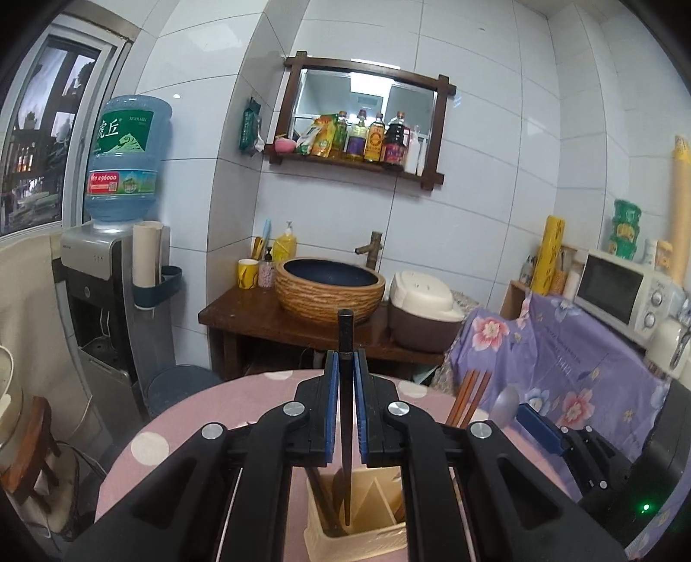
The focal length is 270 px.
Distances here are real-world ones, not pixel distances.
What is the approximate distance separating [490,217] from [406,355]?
0.80 meters

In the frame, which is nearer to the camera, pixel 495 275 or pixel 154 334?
pixel 154 334

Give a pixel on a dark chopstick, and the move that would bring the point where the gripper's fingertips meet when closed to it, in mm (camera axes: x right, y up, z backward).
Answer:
(346, 342), offset (0, 11, 13)

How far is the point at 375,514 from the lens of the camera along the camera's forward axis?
0.638ft

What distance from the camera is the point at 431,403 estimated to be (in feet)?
1.75

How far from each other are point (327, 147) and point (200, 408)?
960 millimetres

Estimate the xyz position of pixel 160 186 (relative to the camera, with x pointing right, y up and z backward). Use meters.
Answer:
(-0.621, 0.348, -0.678)

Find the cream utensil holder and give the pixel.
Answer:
(354, 536)

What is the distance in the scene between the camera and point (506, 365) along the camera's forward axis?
718 mm

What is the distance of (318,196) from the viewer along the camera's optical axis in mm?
1073

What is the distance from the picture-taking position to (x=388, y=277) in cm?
117.6

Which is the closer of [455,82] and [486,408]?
[486,408]

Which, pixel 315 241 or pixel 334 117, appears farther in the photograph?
pixel 315 241

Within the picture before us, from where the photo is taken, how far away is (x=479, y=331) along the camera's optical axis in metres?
0.78

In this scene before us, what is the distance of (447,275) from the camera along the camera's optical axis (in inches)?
46.08

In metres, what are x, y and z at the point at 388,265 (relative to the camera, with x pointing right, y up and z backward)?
(0.185, 0.108, -1.162)

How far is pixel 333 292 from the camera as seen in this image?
0.75m

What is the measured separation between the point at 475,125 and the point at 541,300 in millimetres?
836

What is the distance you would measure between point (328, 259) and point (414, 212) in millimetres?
424
